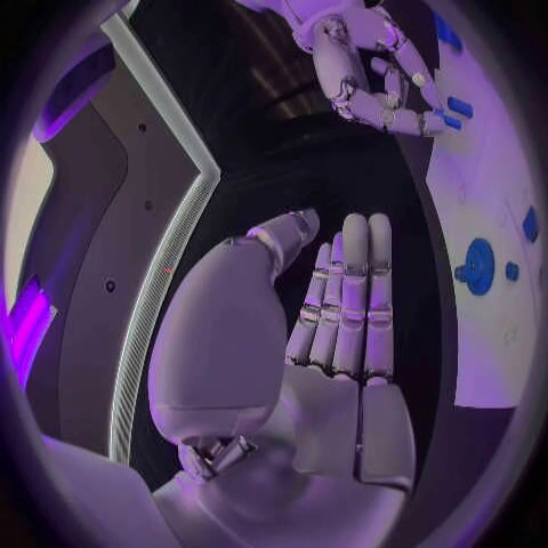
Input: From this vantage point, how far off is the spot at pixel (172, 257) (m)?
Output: 1.28 m.
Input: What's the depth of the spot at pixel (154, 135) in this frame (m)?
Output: 1.11 m.
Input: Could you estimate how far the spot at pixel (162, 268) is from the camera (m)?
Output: 1.20 m.
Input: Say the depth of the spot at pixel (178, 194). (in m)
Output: 1.42 m.
